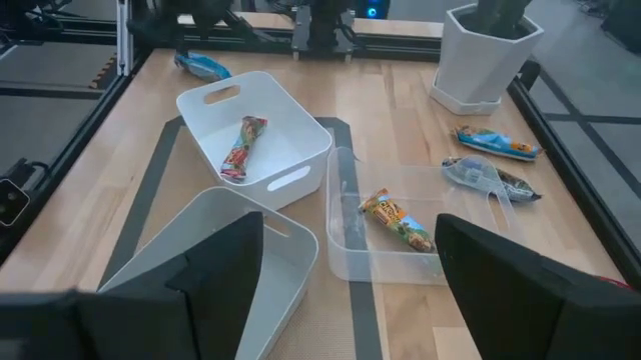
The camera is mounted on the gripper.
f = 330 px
Project the fingertip-to-green-brown bar at pixel (399,220) vector onto the approach axis: how long is it? In centimeters, please. Tell me briefly.
Answer: Approx. 26 centimeters.
Project the fingertip-to-tubs at pixel (350,230) vector onto the approach axis: how long is it? In centimeters, please. Tell me briefly.
Answer: Approx. 26 centimeters.
Determine whether the green-brown bar at pixel (399,220) is positioned to the right of the gripper in the frame. Return a boolean.
Answer: true
